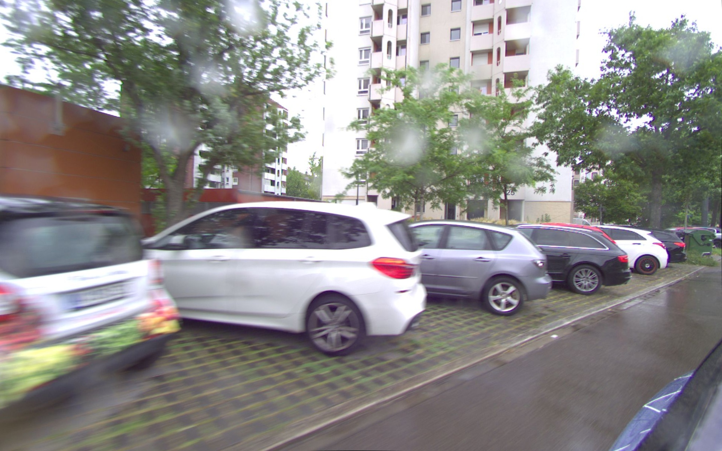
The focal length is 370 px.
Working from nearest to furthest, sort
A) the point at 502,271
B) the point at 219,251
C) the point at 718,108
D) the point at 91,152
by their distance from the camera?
the point at 219,251
the point at 502,271
the point at 91,152
the point at 718,108

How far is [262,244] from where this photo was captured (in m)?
4.32

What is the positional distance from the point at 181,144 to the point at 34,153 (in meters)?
3.02

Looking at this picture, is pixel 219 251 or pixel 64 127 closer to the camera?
pixel 219 251

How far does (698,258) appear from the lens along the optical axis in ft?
52.1

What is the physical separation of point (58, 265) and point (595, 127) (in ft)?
66.4

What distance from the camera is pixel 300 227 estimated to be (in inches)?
167

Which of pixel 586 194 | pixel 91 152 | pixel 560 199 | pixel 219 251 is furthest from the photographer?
pixel 586 194

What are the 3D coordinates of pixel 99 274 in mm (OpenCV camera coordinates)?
(-1868, 371, 2714)

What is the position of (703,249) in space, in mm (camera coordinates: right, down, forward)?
(16773, 1320, 18012)

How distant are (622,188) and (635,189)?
7.32 feet

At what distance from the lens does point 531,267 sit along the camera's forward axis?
19.3 feet

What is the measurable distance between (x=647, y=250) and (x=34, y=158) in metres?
17.1

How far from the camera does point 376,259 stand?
3979mm

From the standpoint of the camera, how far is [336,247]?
13.5 feet

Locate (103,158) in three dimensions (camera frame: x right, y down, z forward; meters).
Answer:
(-6.65, -1.61, 9.85)

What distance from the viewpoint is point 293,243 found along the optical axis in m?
4.13

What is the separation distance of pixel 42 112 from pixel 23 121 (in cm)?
46

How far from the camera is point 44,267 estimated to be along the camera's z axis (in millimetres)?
2460

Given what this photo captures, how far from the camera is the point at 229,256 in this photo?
14.1ft

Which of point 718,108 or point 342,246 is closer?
point 342,246

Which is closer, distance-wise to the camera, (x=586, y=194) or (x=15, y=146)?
(x=15, y=146)

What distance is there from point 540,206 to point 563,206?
5.82 ft
